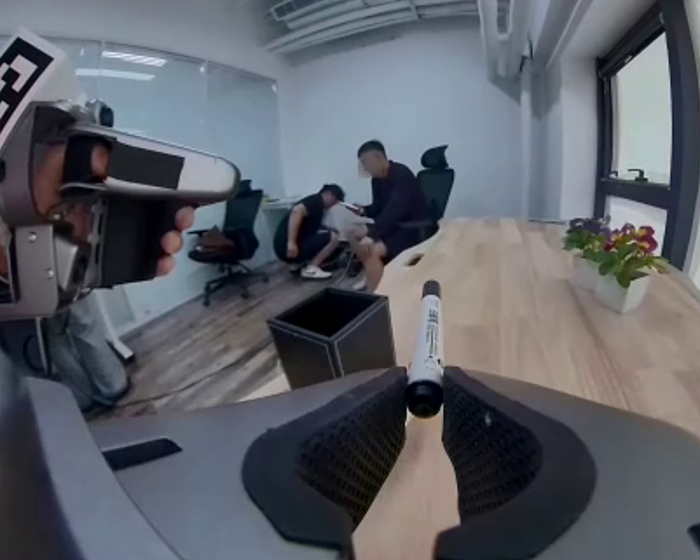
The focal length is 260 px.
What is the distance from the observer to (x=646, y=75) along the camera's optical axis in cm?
48.6

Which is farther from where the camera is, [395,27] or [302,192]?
[302,192]

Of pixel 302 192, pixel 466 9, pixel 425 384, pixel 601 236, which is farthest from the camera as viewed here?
pixel 302 192

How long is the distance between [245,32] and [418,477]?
3969 mm

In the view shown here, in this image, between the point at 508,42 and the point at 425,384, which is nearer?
the point at 425,384

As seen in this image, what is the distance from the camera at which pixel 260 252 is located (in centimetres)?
337.1

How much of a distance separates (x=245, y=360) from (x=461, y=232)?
4.772 feet

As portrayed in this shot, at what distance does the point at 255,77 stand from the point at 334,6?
1.304 metres

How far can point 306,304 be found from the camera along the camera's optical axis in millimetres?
292

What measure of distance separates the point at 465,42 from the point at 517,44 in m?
1.044

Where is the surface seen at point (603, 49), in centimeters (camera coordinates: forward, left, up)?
(70.8, -138.8, 134.9)

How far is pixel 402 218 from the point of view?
5.473ft

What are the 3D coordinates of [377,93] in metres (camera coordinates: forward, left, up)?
(2.561, -0.214, 2.104)

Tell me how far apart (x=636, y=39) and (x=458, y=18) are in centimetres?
215.0

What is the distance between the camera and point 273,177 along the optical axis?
11.116 feet

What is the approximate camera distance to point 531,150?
171.0 cm

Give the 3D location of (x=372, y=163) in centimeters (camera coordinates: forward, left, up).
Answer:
(171.9, -13.1, 80.4)

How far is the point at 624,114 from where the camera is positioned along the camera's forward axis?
2.559 feet

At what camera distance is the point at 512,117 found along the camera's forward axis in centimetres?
196.8

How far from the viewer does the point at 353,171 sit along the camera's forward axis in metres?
3.062

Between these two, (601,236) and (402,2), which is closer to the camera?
(601,236)

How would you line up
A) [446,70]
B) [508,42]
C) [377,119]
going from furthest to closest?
[377,119]
[446,70]
[508,42]

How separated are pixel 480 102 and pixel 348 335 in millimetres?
2894
